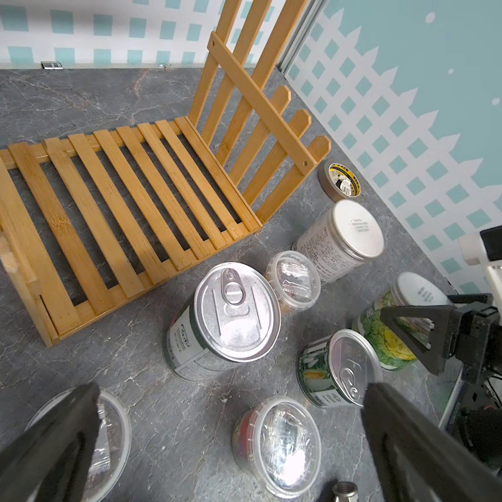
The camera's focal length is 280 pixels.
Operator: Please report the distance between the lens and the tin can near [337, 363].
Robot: ~31.3 cm
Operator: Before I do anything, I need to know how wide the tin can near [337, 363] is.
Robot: ~9.4 cm
